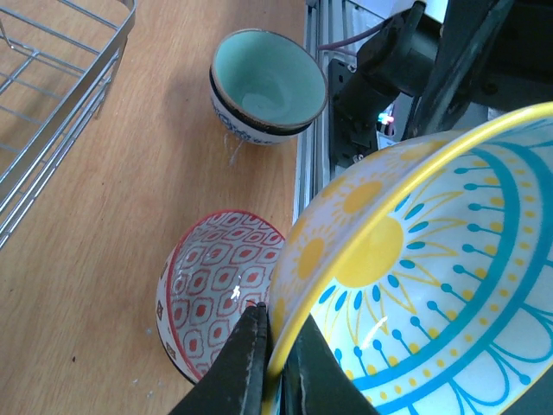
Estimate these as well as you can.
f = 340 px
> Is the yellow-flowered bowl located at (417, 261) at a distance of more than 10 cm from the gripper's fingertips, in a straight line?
no
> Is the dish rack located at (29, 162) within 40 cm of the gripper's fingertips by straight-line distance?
yes
